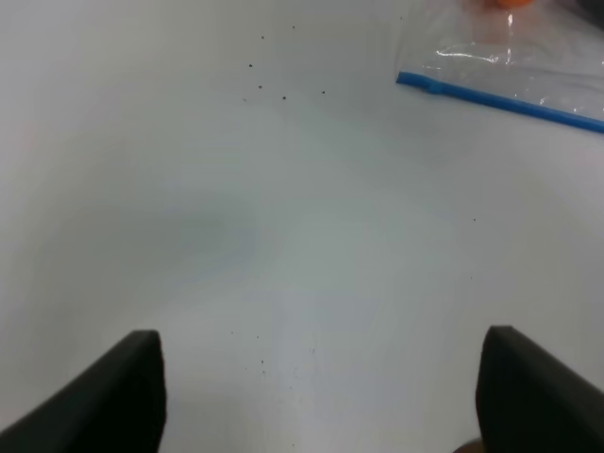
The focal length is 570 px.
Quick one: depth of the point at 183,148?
449 mm from the camera.
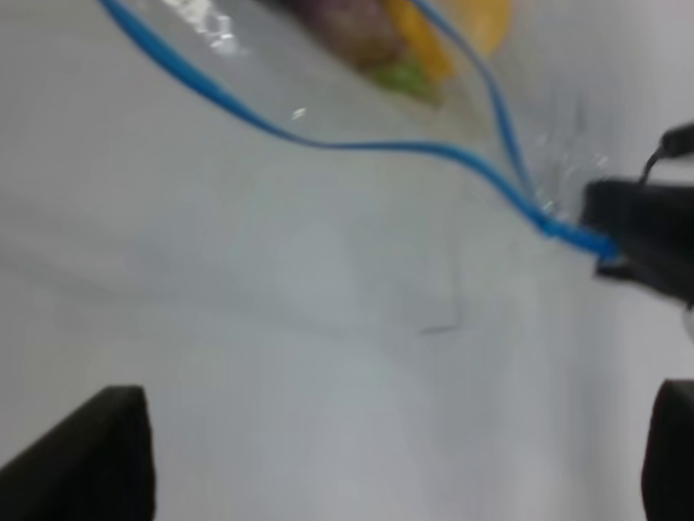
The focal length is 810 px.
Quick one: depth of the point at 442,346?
395 mm from the camera.
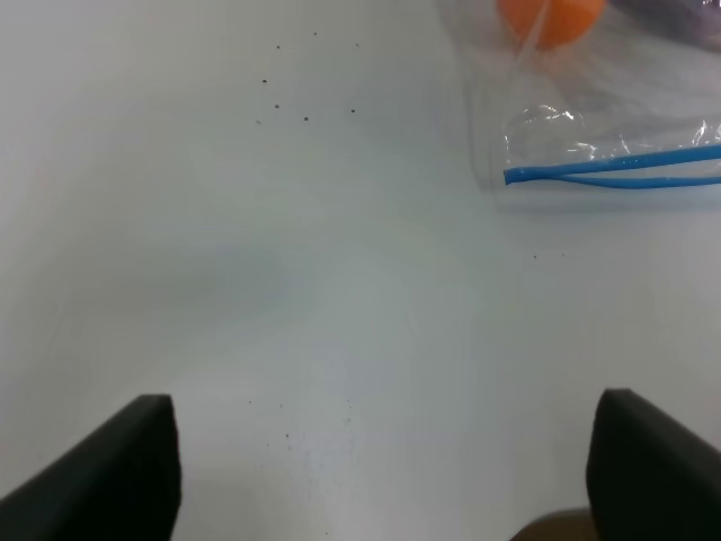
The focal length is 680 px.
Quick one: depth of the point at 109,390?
363 mm from the camera.
